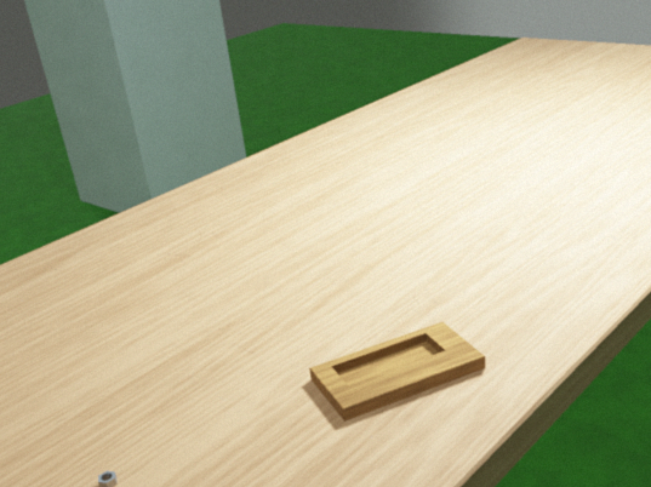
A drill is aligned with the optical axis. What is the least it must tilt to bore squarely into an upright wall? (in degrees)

25 deg.

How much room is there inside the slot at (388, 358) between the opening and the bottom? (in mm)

7 millimeters.

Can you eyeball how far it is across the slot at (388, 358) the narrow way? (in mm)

27 millimeters.

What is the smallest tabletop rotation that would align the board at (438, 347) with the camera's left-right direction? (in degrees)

24 deg.

